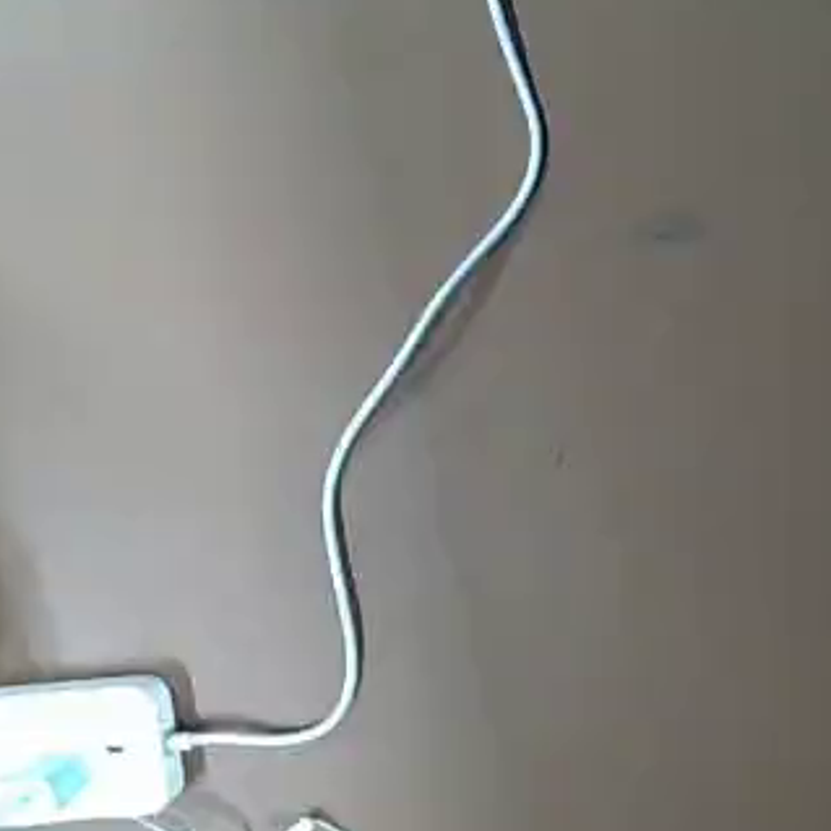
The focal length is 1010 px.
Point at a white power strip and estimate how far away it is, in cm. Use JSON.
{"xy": [22, 756], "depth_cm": 66.0}
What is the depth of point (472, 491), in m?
0.645
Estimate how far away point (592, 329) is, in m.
0.625
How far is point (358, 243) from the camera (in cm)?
62.6
